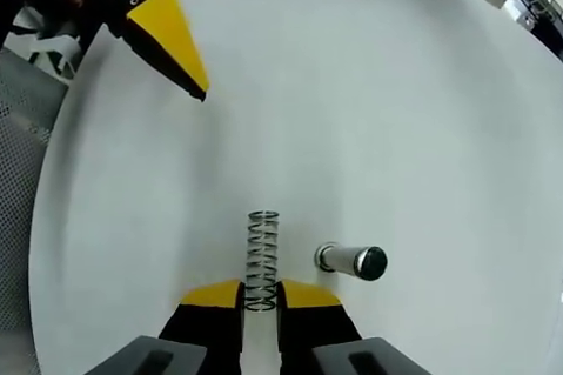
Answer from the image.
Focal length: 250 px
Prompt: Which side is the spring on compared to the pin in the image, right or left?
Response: left

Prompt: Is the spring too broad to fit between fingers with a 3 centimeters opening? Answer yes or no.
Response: no

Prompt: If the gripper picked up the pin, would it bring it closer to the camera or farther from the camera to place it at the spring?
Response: farther

